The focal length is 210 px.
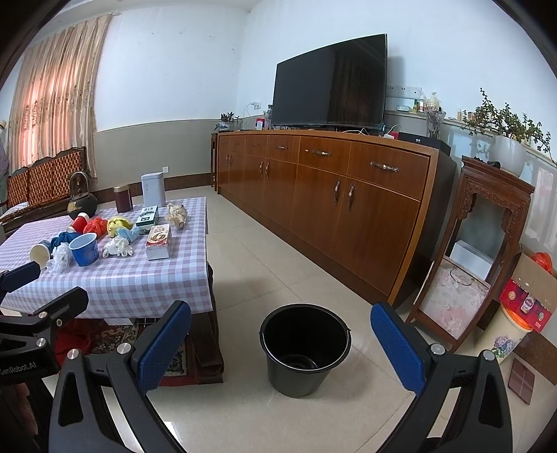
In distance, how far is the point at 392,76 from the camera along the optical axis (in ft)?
2.961

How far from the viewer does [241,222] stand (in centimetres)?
175.7

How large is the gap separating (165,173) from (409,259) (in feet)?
9.513

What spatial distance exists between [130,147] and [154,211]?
244.7 cm

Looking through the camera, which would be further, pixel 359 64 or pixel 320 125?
pixel 320 125

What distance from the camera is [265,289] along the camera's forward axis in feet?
3.393

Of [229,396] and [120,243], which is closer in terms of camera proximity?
[120,243]

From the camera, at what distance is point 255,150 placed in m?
1.590

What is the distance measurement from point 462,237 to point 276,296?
1021 millimetres

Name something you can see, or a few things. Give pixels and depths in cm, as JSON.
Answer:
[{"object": "black bucket", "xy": [305, 348], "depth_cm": 67.6}]

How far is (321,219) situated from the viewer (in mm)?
1144

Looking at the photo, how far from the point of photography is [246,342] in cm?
73.8

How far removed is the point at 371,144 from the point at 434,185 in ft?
1.047

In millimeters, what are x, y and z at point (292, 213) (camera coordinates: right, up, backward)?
(75, 174, -1357)

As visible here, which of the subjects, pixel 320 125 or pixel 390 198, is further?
pixel 320 125

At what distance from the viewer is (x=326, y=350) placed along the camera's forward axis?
0.613m

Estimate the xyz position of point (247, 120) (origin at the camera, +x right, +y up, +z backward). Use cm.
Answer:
(-41.8, 153.0, -239.5)

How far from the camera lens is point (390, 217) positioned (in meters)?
0.787
